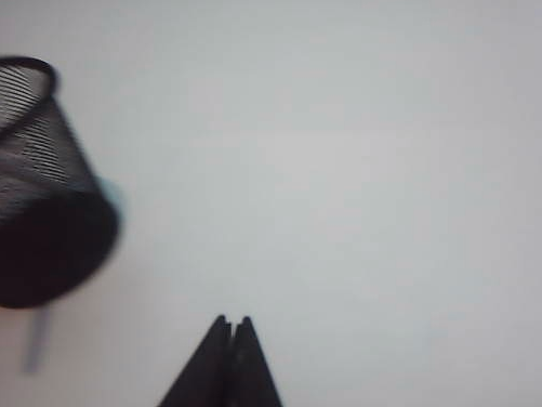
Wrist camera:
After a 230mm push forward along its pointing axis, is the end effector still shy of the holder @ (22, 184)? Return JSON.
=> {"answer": false}
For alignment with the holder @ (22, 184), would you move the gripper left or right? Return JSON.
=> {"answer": "left"}
